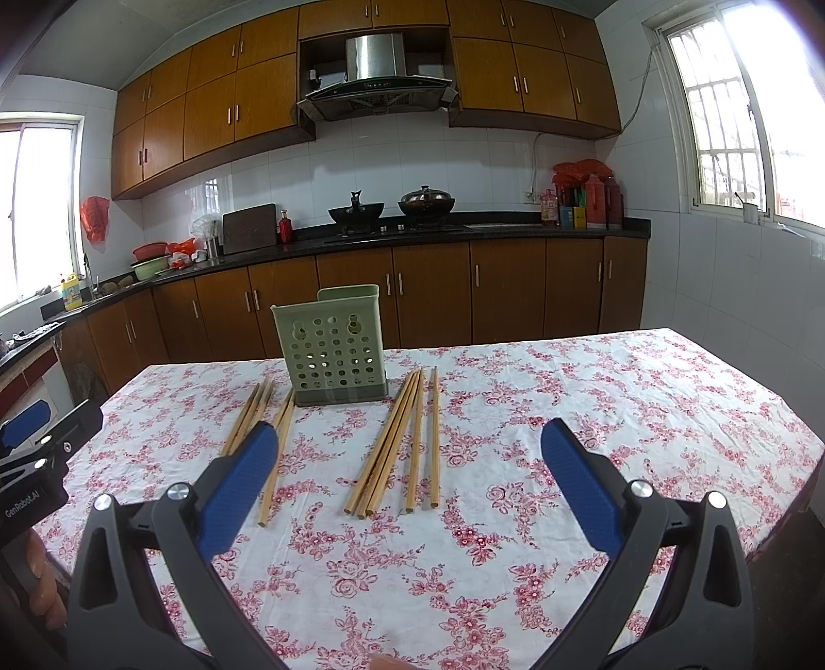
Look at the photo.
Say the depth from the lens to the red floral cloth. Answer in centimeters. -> 17.3cm
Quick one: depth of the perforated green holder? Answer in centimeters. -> 38.1cm
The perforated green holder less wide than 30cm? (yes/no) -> yes
